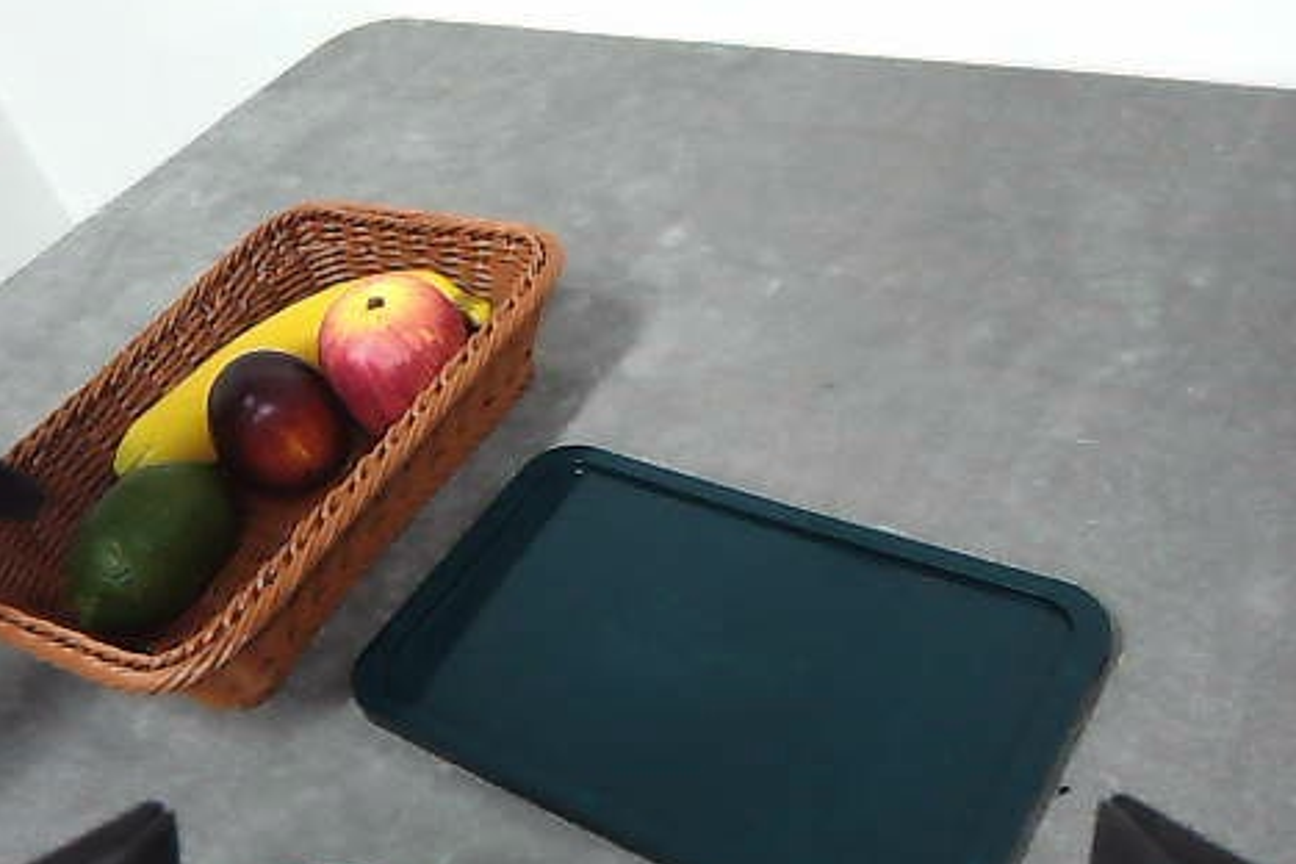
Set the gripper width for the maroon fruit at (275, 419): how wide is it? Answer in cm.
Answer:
Roughly 5.9cm.
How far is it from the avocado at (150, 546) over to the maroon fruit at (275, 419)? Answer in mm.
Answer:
Roughly 80mm.
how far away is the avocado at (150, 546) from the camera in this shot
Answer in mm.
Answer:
Roughly 519mm.
